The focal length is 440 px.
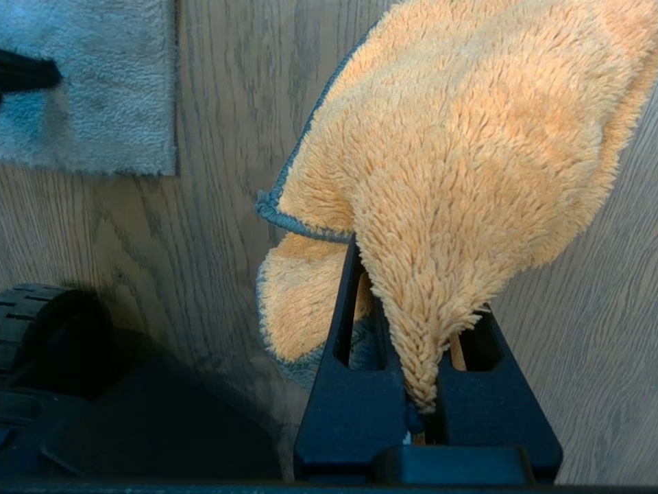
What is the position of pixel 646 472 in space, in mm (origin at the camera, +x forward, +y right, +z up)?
(510, 398, -283)

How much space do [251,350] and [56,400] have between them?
198 millimetres

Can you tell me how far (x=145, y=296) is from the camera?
50.4 centimetres

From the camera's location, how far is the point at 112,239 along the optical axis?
0.48 m

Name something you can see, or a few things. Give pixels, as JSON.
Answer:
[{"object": "fuzzy orange cloth", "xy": [476, 136]}]

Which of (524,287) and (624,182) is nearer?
(624,182)

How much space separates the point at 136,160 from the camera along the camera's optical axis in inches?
17.14

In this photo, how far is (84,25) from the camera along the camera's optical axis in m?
0.39

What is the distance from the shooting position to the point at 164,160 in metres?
0.43

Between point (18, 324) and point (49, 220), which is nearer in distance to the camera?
point (18, 324)

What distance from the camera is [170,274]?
0.49 metres

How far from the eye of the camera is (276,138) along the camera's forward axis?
1.334 ft

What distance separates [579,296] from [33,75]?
523 millimetres

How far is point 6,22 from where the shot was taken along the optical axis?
39.8 cm

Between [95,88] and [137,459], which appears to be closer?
[137,459]

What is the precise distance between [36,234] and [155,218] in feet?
0.45

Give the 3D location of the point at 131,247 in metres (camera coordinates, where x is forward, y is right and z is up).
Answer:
(0.480, -0.206, 0.000)

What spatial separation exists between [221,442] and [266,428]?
0.14m
